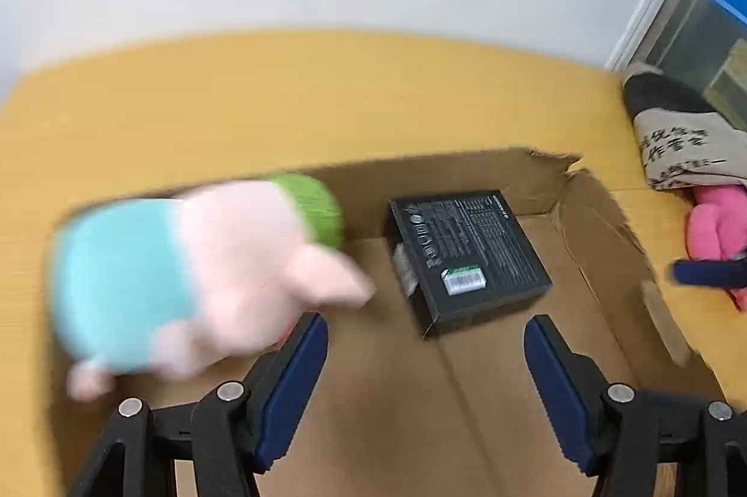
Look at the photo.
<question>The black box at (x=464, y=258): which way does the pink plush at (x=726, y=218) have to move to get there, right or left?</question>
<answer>Left</answer>
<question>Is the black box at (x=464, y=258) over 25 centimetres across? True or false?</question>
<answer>False</answer>
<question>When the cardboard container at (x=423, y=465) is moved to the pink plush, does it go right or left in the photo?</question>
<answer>Right</answer>
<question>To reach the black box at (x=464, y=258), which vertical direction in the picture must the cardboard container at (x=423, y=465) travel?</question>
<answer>Up</answer>
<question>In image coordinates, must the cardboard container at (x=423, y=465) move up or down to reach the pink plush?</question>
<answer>Up</answer>
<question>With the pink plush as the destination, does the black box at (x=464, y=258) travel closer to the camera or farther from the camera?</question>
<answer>Farther</answer>
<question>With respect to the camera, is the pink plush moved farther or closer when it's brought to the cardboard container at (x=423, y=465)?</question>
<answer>Closer</answer>
